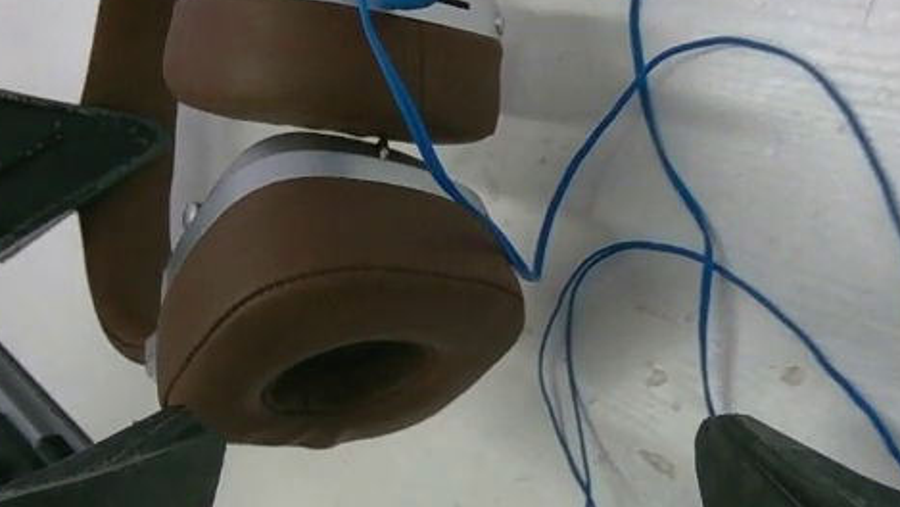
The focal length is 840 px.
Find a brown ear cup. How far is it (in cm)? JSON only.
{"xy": [344, 296], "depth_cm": 15.0}
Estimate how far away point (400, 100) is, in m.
0.165
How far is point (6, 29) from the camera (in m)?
0.512
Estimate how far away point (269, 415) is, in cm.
17.4
